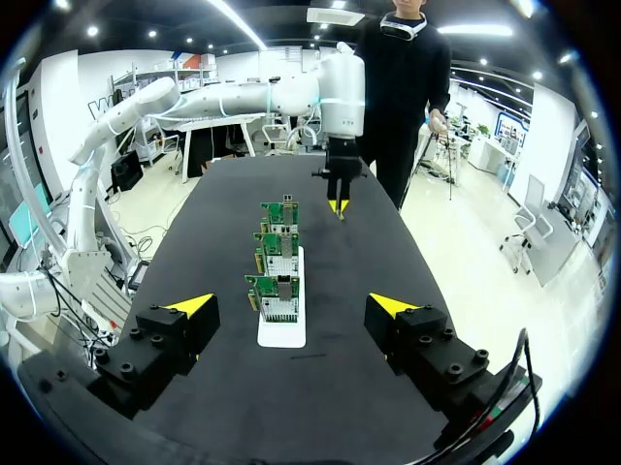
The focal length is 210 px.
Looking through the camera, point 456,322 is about 967 mm away.
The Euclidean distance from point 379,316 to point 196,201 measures 665 mm.
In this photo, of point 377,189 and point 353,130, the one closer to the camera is point 353,130.
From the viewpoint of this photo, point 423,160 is 2803 mm away.
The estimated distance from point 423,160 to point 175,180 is 3768 mm.
